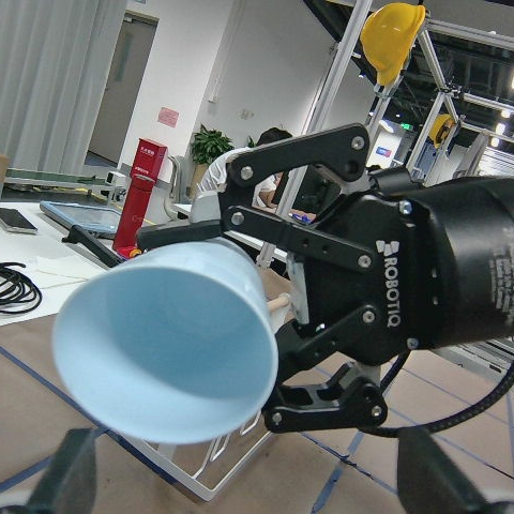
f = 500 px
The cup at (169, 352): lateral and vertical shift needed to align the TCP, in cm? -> 3.2 centimetres left, 1.0 centimetres up.
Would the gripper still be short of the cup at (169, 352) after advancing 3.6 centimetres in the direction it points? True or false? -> True.
